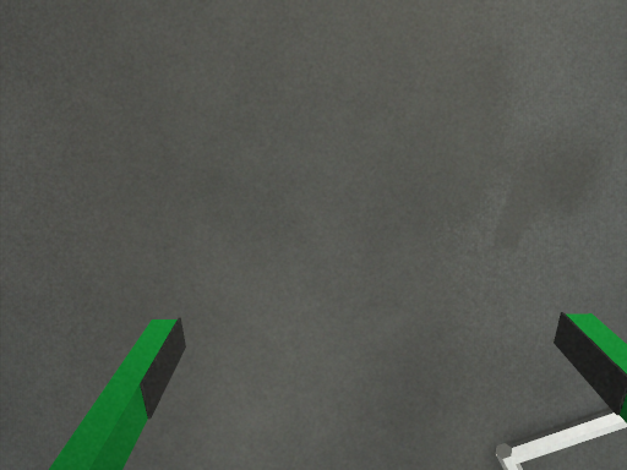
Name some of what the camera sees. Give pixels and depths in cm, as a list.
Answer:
- hex key (557, 438): 19.2 cm

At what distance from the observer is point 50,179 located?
15.4 cm

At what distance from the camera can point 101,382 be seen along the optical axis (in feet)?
0.629

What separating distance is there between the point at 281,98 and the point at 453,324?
4.69 inches

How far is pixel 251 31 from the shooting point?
13.4 cm

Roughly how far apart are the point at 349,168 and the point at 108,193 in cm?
9.4

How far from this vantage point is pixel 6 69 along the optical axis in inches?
5.50

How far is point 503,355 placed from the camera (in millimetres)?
182

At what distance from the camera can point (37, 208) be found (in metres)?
0.159

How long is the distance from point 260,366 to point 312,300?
1.71 inches

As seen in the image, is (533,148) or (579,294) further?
(579,294)

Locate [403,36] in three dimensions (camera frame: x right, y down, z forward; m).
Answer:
(0.030, -0.066, 0.133)

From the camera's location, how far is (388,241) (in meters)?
0.162

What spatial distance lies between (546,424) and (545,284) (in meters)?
0.080

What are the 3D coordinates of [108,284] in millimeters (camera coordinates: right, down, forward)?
(-88, 21, 171)

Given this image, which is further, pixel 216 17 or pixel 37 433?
pixel 37 433

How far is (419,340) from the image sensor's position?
0.179m
